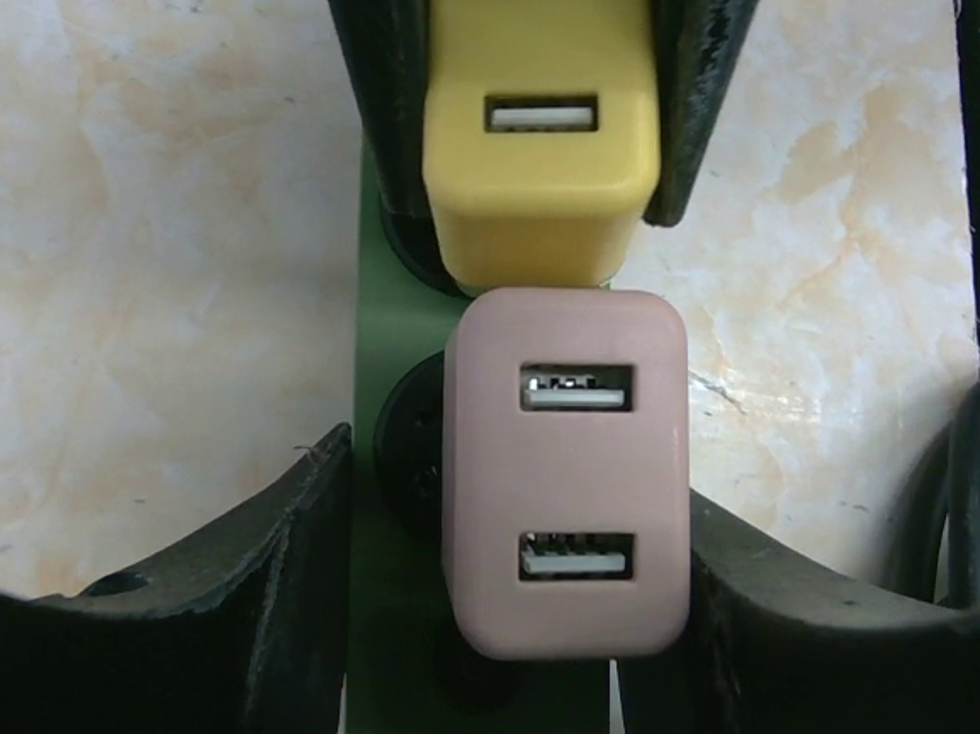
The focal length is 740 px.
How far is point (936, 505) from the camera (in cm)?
16.8
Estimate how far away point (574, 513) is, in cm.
7.8
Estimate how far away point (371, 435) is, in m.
0.130
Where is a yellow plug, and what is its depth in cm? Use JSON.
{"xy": [542, 126], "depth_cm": 8.0}
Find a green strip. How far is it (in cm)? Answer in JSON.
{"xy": [408, 724], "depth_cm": 11.8}
